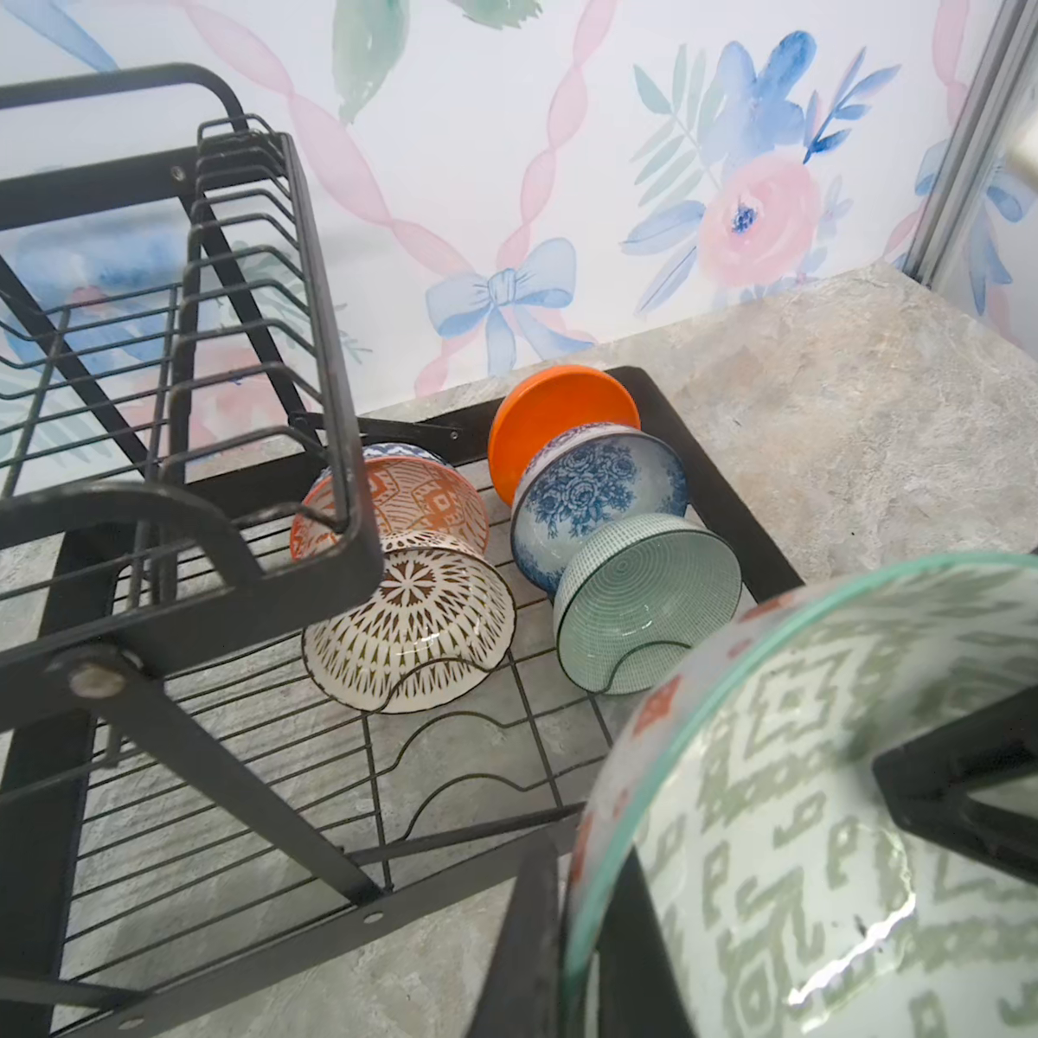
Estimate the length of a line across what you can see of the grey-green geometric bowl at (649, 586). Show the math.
Actual size: about 10.7 cm
Edge pixels: (560, 661), (713, 534)
Size in pixels = sqrt((713 - 560)^2 + (661 - 534)^2) = 199 px
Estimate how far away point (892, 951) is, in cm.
12.8
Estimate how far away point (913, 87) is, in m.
0.56
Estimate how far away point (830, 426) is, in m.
0.51
